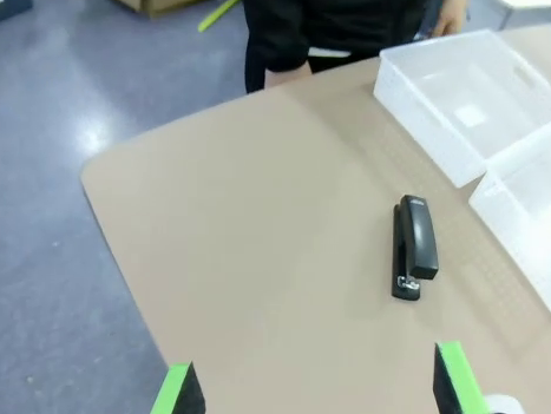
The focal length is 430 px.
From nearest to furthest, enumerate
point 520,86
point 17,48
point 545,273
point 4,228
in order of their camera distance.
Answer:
point 545,273
point 520,86
point 4,228
point 17,48

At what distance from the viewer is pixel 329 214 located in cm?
49.7

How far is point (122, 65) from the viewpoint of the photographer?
1899 mm

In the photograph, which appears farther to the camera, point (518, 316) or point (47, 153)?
point (47, 153)

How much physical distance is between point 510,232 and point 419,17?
1.563 feet

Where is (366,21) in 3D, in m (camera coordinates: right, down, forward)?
(0.157, -0.327, 0.694)

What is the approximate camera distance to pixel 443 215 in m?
0.520

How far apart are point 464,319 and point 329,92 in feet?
1.192

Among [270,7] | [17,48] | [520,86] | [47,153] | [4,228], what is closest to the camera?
[270,7]

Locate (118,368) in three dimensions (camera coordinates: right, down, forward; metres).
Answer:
(-0.482, 0.485, 1.179)

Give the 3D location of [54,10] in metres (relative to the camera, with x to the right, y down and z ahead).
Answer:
(-1.307, -1.196, 2.134)

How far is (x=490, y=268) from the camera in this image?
48.7cm

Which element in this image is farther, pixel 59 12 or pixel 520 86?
pixel 59 12

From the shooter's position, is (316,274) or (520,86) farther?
(520,86)

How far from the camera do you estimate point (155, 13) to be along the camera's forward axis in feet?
6.907

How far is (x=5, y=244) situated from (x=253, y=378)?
1.353 metres

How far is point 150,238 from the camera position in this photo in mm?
452

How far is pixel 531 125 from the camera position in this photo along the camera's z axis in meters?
0.650

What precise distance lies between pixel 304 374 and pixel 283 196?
0.207 m

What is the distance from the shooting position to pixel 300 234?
0.478 meters

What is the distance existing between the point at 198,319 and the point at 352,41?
1.849ft

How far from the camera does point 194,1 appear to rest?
2246 millimetres

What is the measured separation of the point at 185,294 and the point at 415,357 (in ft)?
0.823
